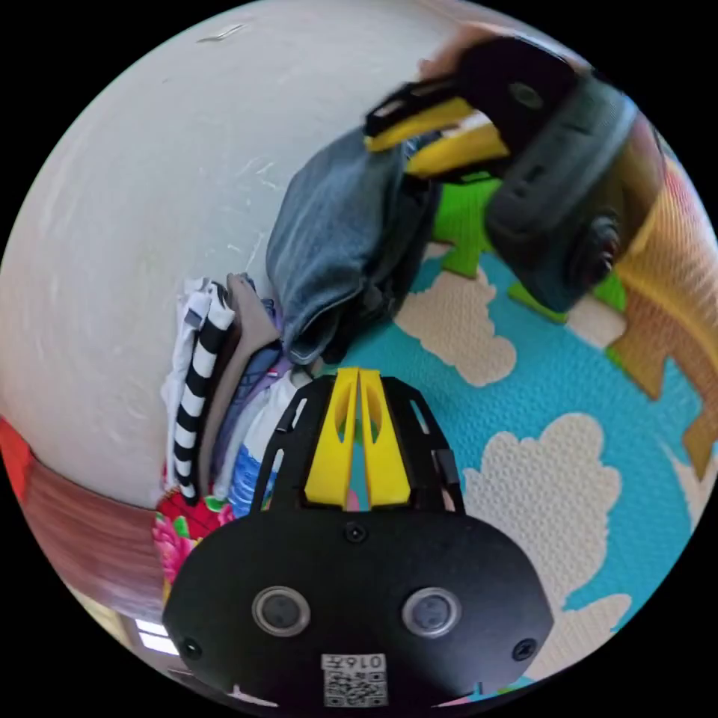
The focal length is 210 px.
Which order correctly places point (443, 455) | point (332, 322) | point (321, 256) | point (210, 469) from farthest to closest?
1. point (210, 469)
2. point (332, 322)
3. point (321, 256)
4. point (443, 455)

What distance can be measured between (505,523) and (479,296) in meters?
0.190

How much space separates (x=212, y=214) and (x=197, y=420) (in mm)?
513

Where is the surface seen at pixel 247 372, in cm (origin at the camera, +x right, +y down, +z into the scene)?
(-18.1, 0.9, 30.8)

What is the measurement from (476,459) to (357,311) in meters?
0.195

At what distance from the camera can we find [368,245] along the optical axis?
0.184 m

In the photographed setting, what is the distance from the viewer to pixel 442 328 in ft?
0.652

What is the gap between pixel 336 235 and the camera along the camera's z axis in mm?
207

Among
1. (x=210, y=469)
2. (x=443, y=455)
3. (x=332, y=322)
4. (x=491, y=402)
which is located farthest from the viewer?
(x=210, y=469)

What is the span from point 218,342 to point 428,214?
0.342m

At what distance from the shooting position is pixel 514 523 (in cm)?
9.9

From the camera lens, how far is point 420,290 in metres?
0.233

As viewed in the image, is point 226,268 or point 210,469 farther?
point 226,268

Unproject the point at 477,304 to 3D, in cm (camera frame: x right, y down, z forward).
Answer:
(10.7, -5.7, 17.2)

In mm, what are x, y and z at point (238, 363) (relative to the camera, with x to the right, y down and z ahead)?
(-191, -5, 297)

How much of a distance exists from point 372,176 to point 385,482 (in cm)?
27.8

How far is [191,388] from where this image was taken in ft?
0.894

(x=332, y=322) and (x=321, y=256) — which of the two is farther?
(x=332, y=322)

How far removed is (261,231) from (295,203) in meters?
0.170

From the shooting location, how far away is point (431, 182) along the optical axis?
0.675ft

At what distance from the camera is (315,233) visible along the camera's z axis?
247 millimetres

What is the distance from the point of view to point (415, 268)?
24.2 cm

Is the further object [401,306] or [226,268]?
[226,268]
